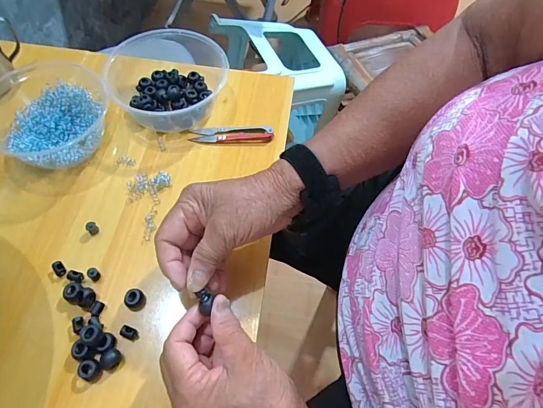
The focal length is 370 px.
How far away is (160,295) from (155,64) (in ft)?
1.02

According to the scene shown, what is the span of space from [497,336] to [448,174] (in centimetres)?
8.5

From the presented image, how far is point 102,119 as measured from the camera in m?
0.42

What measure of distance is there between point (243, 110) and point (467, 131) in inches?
12.52

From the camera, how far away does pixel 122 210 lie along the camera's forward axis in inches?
15.50

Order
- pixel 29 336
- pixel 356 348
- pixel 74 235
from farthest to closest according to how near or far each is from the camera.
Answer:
pixel 74 235
pixel 29 336
pixel 356 348

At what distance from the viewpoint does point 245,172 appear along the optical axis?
16.94 inches

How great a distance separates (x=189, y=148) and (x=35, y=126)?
174 mm

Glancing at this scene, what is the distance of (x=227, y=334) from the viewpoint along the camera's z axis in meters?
0.28

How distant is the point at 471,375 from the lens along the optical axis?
17.6 centimetres

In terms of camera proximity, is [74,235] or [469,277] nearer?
[469,277]

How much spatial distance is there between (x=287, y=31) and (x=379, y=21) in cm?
29.2

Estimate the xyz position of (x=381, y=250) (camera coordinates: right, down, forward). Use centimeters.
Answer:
(8.1, 3.4, 27.5)

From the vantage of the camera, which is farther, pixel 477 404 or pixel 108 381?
pixel 108 381

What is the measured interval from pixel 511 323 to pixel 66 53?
1.872ft

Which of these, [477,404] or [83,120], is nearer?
[477,404]

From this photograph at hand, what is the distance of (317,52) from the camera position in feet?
2.96

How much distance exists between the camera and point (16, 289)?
0.34 m

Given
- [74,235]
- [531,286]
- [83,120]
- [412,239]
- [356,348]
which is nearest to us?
[531,286]

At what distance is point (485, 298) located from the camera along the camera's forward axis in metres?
0.18

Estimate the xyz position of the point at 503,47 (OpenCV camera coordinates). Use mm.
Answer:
(165, -112, 266)

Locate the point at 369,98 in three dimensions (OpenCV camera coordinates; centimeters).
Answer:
(8.2, -8.9, 31.0)

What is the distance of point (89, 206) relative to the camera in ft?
1.29
